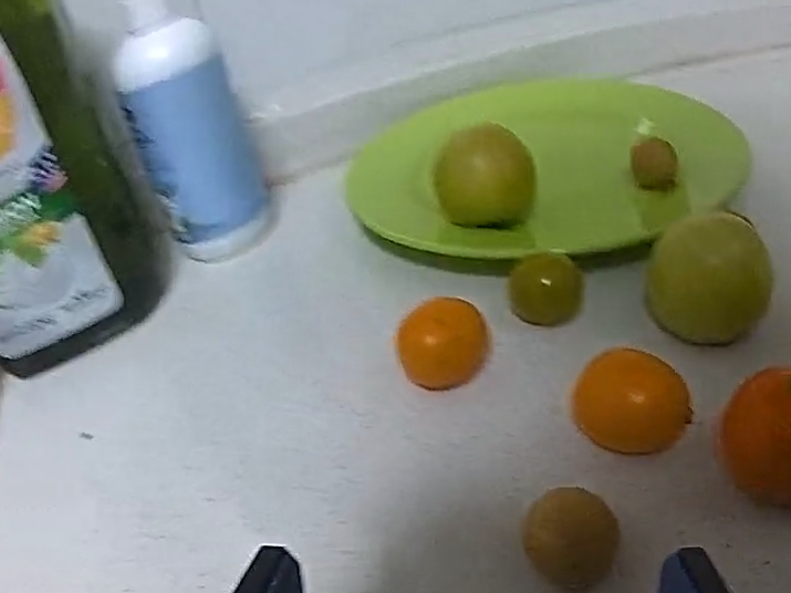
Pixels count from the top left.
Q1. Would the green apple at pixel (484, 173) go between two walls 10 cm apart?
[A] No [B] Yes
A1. B

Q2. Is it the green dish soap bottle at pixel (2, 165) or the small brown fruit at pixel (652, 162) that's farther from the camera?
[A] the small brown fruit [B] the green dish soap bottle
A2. A

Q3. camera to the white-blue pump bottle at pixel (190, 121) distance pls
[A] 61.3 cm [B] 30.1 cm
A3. B

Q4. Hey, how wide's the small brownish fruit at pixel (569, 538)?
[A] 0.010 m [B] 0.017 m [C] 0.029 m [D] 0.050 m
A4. C

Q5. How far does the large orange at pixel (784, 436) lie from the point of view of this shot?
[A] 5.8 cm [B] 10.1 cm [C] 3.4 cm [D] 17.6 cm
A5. D

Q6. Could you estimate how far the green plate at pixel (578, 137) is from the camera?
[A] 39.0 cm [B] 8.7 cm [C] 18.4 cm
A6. A

